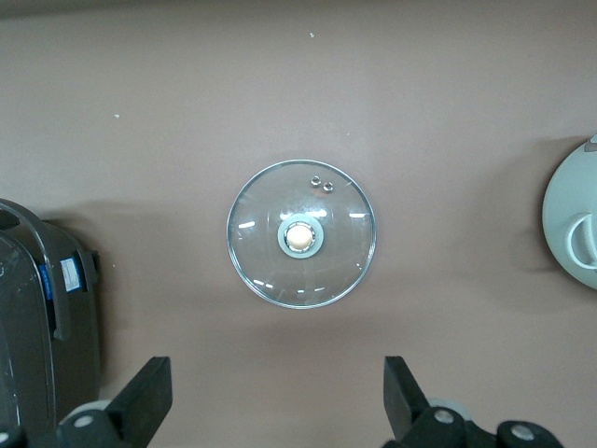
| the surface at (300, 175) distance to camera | 57.9 centimeters |
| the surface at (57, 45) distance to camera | 57.9 centimeters |
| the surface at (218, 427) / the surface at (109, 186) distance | 44.2 centimeters |
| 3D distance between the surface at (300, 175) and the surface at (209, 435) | 46.3 centimeters |
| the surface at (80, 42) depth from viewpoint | 57.8 centimeters |
